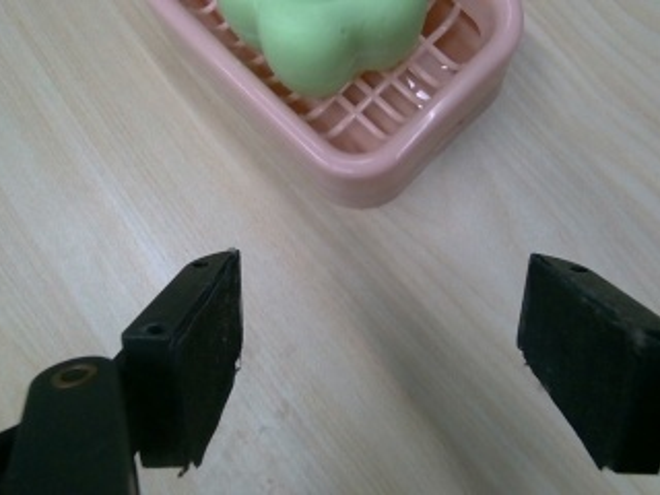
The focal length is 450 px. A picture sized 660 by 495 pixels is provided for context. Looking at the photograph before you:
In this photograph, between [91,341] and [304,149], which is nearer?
[304,149]

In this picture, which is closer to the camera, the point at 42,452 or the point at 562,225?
the point at 42,452

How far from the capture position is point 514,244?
0.159 m

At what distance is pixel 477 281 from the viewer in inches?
6.26

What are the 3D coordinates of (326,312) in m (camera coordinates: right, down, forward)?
(-0.001, 0.024, 0.163)

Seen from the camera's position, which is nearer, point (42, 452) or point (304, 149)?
point (42, 452)

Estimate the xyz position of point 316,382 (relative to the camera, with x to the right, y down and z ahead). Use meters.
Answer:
(-0.005, 0.048, 0.160)

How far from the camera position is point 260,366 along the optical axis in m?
0.163

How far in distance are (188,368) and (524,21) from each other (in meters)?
0.175

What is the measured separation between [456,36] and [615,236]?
0.090 metres

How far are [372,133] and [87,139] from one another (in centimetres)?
11.6

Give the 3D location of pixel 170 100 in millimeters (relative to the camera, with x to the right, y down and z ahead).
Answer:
(-64, -59, 181)

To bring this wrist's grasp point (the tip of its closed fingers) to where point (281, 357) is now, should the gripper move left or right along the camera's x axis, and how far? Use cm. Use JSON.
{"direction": "left", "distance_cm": 2.8}

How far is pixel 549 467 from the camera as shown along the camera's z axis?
0.488 feet

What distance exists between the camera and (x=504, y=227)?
160mm

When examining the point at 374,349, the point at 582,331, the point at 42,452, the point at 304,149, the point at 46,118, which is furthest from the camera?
the point at 46,118

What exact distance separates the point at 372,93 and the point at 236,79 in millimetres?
47

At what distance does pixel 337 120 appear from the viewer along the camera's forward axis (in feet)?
0.512

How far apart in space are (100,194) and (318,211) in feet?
0.287

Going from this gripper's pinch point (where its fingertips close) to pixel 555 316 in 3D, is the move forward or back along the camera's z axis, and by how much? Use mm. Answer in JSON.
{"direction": "back", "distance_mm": 27}

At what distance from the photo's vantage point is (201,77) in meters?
0.181

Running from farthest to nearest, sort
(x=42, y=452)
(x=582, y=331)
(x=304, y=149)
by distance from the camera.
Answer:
(x=304, y=149) → (x=582, y=331) → (x=42, y=452)

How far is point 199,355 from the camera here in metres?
0.074

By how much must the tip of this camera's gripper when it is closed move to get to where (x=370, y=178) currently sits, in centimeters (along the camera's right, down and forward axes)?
(0.2, -2.8, 2.5)

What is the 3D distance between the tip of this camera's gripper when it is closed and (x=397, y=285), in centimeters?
5.2

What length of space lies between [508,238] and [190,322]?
0.125 meters

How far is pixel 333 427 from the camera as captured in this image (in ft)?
0.518
